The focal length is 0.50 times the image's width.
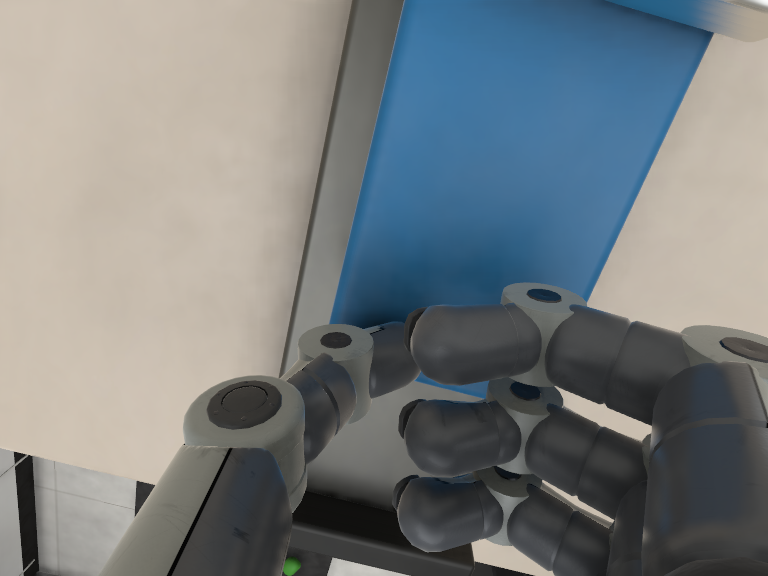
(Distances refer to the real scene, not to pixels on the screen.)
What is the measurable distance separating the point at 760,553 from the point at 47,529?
2049 millimetres

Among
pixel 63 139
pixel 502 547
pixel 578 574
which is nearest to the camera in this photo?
pixel 578 574

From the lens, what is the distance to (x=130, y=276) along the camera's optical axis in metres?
0.278

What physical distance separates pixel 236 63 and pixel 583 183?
7.93 inches

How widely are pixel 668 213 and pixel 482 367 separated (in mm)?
224

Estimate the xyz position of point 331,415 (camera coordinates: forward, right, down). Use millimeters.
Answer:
(113, -15, 36)

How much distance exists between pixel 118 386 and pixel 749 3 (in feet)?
1.296

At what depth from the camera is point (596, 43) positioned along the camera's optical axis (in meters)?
0.128

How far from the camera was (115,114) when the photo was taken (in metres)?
0.242

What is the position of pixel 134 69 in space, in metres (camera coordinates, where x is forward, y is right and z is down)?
(0.233, -0.146, -0.128)

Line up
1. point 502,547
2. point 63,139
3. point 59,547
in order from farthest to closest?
point 59,547
point 502,547
point 63,139

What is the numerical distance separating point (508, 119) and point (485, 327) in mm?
82

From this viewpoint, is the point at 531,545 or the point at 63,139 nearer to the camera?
the point at 531,545

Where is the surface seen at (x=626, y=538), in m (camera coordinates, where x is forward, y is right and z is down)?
(0.080, 0.049, 0.050)

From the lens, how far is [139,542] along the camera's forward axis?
6.6cm

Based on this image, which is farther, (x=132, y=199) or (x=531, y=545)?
(x=132, y=199)

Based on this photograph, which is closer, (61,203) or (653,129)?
(653,129)

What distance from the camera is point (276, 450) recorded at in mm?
92

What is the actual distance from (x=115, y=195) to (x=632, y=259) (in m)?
0.337

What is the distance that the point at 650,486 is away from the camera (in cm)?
6.1

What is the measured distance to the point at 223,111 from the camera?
0.238 m

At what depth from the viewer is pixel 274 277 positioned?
272 mm

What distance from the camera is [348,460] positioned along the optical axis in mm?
277
